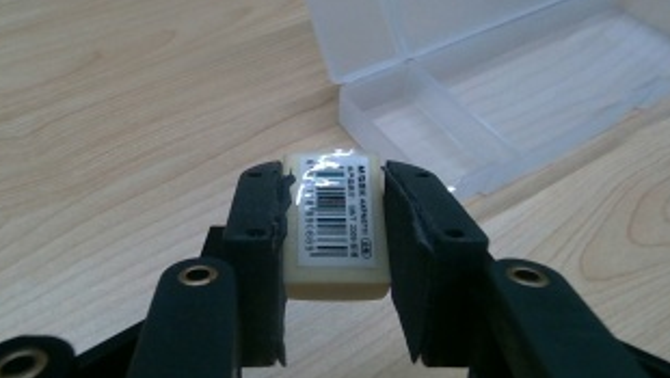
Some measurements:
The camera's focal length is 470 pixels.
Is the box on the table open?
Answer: Yes, it's open.
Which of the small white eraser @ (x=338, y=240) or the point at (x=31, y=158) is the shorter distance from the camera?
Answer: In this photo, of the small white eraser @ (x=338, y=240) and the point at (x=31, y=158), the one closer to the camera is the small white eraser @ (x=338, y=240).
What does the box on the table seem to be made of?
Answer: It seems to be made of clear, slightly frosted plastic.
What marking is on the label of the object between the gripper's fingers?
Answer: The label has a black barcode with small printed text beside it.
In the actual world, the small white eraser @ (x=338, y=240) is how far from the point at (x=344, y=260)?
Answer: The Euclidean distance from the small white eraser @ (x=338, y=240) to the point at (x=344, y=260) measures 0.4 cm.
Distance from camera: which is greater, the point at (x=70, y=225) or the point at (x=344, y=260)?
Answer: Comparing the point at (x=344, y=260) and the point at (x=70, y=225), the more distant object is the point at (x=70, y=225).
